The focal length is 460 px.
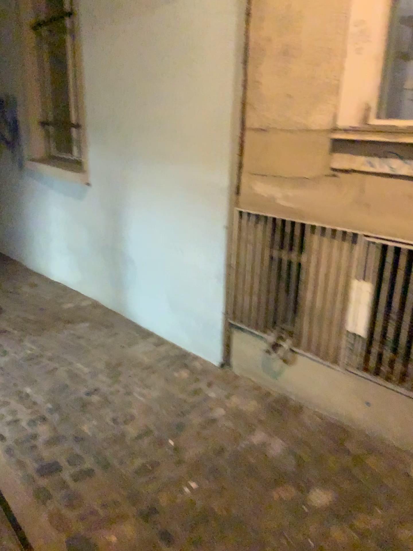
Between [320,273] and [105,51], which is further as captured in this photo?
[105,51]

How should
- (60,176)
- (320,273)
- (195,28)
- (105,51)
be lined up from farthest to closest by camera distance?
1. (60,176)
2. (105,51)
3. (195,28)
4. (320,273)

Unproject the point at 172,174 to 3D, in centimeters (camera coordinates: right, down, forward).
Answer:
(-19, -55, 263)

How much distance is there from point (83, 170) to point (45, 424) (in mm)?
2157

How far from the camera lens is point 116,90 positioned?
3004mm

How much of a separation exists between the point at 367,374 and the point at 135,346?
1.54 meters

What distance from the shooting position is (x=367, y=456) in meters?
1.82

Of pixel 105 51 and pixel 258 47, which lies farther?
pixel 105 51

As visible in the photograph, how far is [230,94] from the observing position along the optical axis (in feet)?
6.95

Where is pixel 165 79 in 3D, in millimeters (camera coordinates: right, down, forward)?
(-222, -1051, 2523)

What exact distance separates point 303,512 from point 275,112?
1.59 meters

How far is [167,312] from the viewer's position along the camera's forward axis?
115 inches

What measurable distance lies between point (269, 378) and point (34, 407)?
1.19 m

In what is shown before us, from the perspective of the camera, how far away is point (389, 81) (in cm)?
163

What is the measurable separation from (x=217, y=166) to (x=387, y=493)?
158cm

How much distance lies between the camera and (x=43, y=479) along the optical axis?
5.73 feet

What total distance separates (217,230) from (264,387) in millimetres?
844

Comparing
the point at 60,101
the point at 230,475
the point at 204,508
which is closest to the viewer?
the point at 204,508

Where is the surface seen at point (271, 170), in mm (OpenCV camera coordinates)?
(299, -455, 2084)

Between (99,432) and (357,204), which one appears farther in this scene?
(99,432)

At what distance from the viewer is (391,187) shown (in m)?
1.67

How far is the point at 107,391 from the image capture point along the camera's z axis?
2.41 meters

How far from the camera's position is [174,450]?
1928 millimetres
